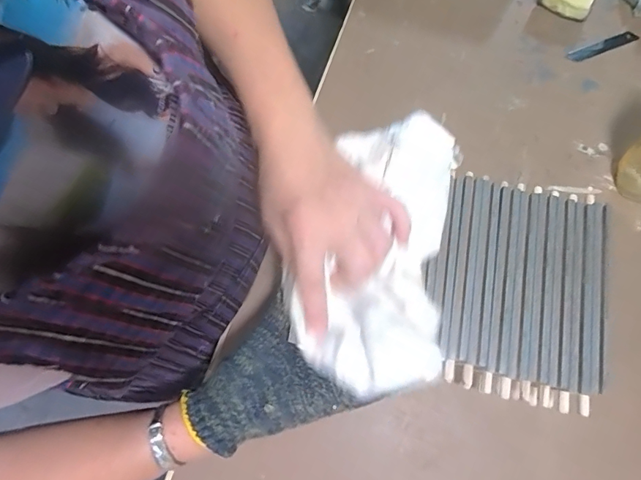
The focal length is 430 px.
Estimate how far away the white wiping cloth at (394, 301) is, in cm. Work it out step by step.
Edge pixels: (379, 128), (359, 401)
True span ≈ 21.5 cm
Span in the image = √((379 − 359)² + (401 − 128)²) = 274 px
Distance = focal length × true span ÷ span in the image = 430 × 21.5 ÷ 274 = 33.7 cm
